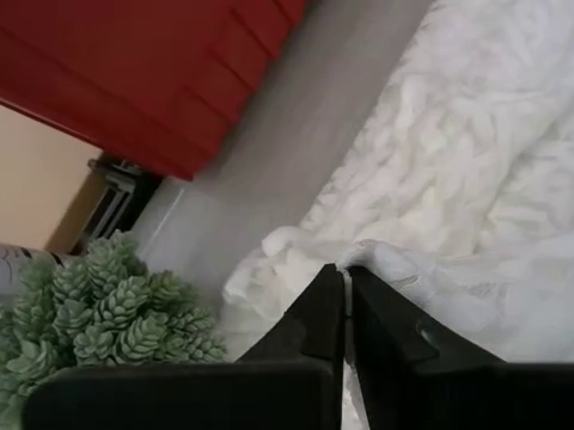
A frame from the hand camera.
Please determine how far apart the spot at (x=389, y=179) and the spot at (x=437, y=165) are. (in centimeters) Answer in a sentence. The spot at (x=437, y=165) lies at a distance from the spot at (x=389, y=179) of about 2.9 cm.
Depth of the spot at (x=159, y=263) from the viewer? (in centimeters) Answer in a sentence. The distance from the camera to the spot at (x=159, y=263) is 36.0 cm.
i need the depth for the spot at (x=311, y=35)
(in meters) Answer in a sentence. The estimated depth of the spot at (x=311, y=35) from the camera is 0.341 m.
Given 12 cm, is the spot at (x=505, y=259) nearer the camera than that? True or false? False.
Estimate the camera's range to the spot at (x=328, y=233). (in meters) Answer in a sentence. The spot at (x=328, y=233) is at a depth of 0.248 m.
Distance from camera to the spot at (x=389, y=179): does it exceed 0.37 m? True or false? False.
